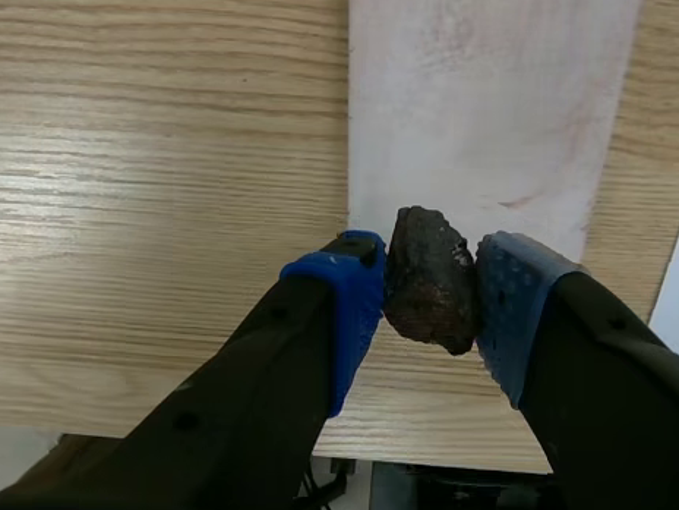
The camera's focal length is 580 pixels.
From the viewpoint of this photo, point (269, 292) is 0.108 m away.
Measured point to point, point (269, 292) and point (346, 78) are 0.060 m apart.
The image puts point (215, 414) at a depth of 0.076 m.
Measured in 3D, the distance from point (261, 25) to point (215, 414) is 0.095 m.
